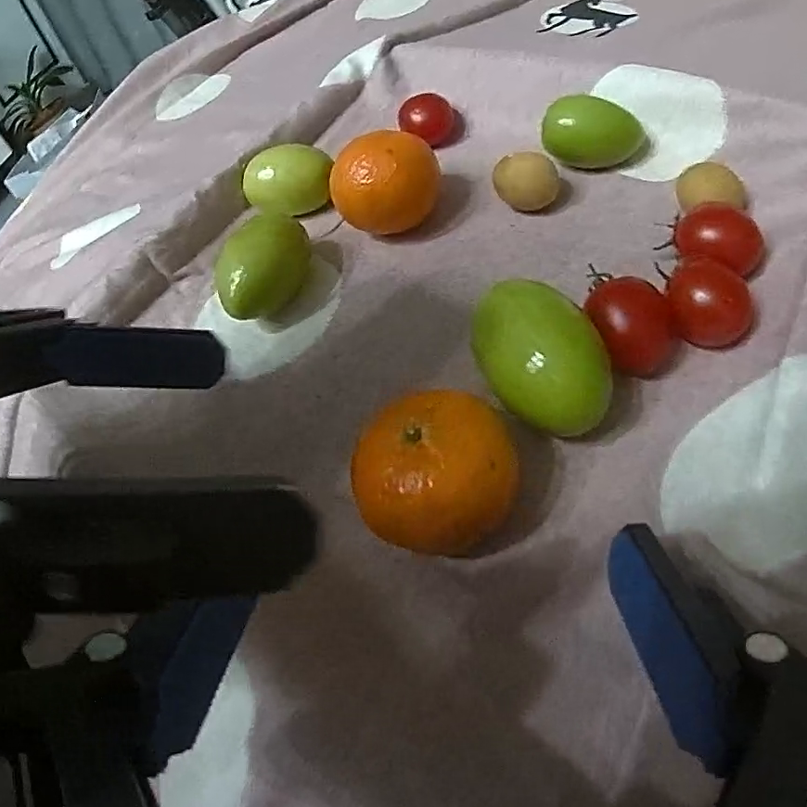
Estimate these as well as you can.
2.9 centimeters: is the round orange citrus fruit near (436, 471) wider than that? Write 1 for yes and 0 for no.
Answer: 1
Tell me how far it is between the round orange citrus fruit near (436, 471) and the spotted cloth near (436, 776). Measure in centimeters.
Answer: About 7.4 centimeters.
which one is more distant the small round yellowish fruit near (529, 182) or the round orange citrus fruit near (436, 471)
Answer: The more distant is the small round yellowish fruit.
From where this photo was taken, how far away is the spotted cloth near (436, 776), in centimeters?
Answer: 11.0 centimeters.
